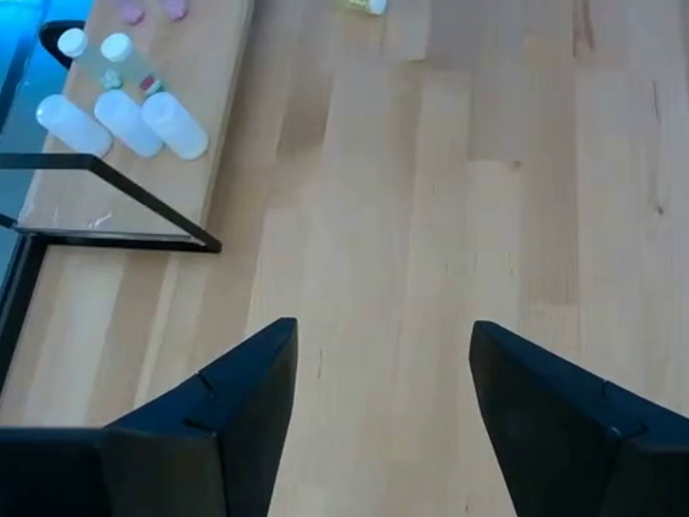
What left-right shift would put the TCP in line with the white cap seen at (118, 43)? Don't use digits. two hundred sixteen millimetres left
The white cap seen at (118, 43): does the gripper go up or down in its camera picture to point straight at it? up
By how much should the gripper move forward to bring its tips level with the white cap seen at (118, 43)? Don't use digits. three hundred sixty-two millimetres
